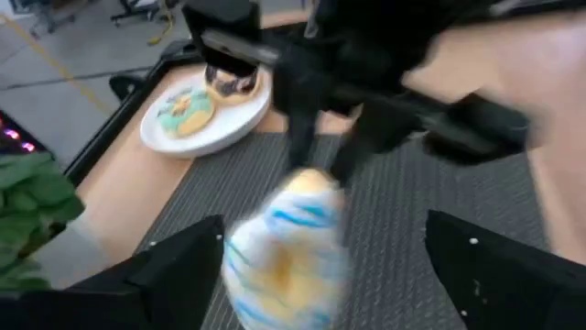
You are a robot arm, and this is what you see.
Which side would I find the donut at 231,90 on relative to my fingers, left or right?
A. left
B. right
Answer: A
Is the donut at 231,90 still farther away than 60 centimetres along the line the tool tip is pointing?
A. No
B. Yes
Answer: A
